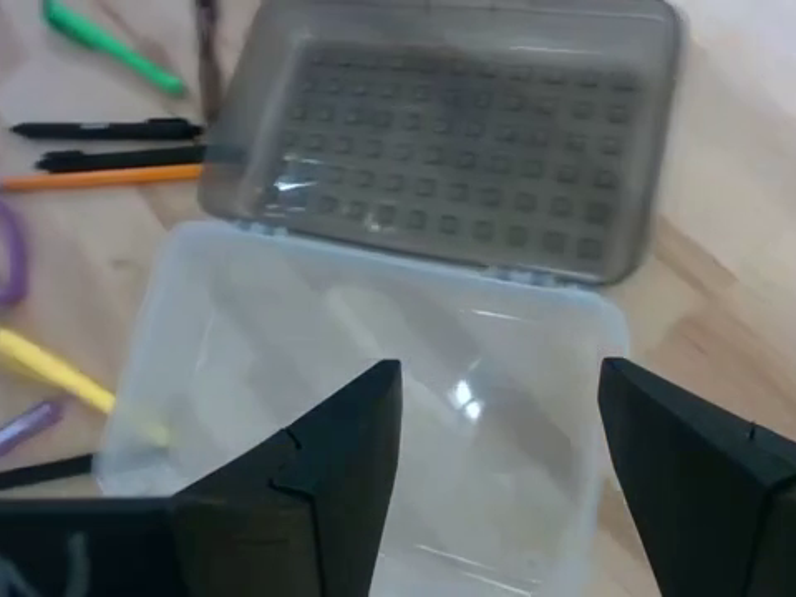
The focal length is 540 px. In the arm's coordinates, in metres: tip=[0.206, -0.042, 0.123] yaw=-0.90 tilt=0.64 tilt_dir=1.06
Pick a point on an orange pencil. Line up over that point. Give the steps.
Orange pencil: at (160, 173)
Where the gripper would land: (572, 409)
Error right in the image ≈ -0.228 m
Error up in the image ≈ 0.132 m
Image right, in the arm's axes = (cos(yaw), sin(yaw)) = (cos(-0.90), sin(-0.90)) = (0.622, -0.783)
Image up, in the arm's axes = (-sin(yaw), cos(yaw)) = (0.783, 0.622)
Move = error right × image right + error up × image up = -0.228 × (0.622, -0.783) + 0.132 × (0.783, 0.622) = (-0.038, 0.261) m
New position = tip + move = (0.206, -0.042) + (-0.038, 0.261) = (0.168, 0.219) m
Distance to move = √((-0.038)² + 0.261²) = 0.264 m
Lined up to begin with (within 0.02 m)? 0.264 ≥ 0.02, so no
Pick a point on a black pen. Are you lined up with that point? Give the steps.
Black pen: at (60, 163)
Where the gripper would land: (572, 409)
Error right in the image ≈ -0.300 m
Error up in the image ≈ 0.146 m
Image right, in the arm's axes = (cos(yaw), sin(yaw)) = (cos(-0.90), sin(-0.90)) = (0.622, -0.783)
Image up, in the arm's axes = (-sin(yaw), cos(yaw)) = (0.783, 0.622)
Move = error right × image right + error up × image up = -0.300 × (0.622, -0.783) + 0.146 × (0.783, 0.622) = (-0.072, 0.326) m
New position = tip + move = (0.206, -0.042) + (-0.072, 0.326) = (0.134, 0.284) m
Distance to move = √((-0.072)² + 0.326²) = 0.334 m
Lined up (within 0.02 m)? 0.334 ≥ 0.02, so no
